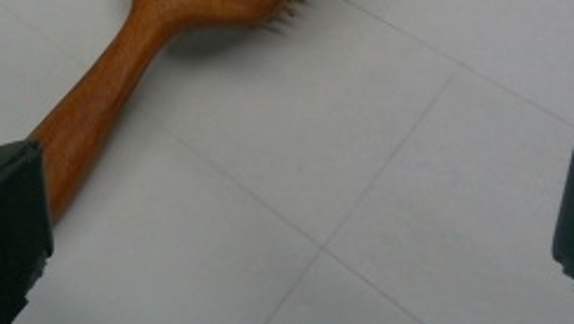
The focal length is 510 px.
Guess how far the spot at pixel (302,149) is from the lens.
I'd estimate 19.9 centimeters.
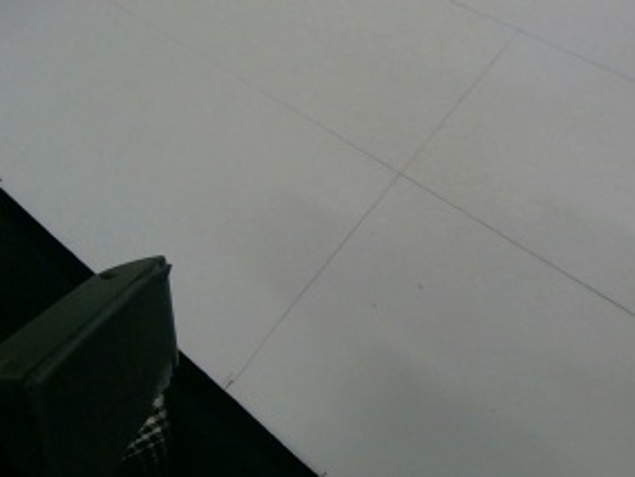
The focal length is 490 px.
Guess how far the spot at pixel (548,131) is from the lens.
I'd estimate 19.6 centimeters.
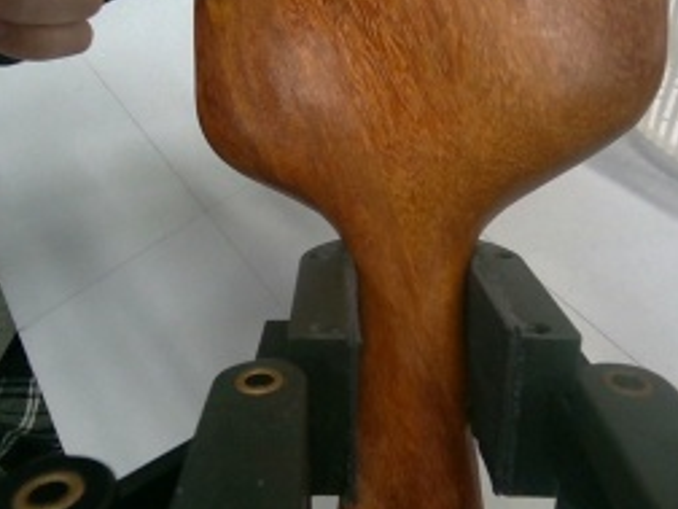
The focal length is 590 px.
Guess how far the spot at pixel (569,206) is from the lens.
I'd estimate 26.7 centimeters.
